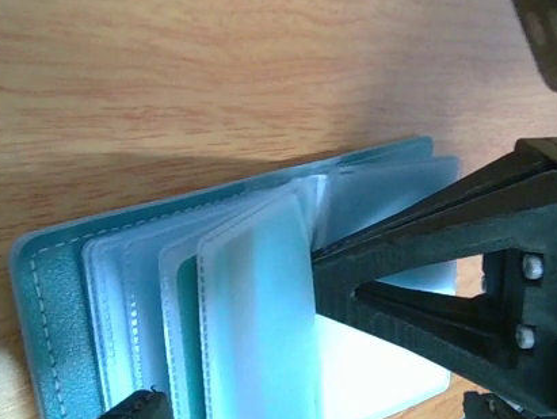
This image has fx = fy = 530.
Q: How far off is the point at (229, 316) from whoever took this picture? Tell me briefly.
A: It's roughly 11.7 cm from the lens.
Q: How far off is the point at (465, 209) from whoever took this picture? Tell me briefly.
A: It's roughly 14.1 cm from the lens.
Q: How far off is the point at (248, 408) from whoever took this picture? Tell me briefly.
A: It's roughly 12.7 cm from the lens.
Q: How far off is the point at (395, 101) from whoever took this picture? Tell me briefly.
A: It's roughly 18.8 cm from the lens.
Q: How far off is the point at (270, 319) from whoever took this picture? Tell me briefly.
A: It's roughly 13.4 cm from the lens.
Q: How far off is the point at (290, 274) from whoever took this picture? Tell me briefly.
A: It's roughly 14.4 cm from the lens.
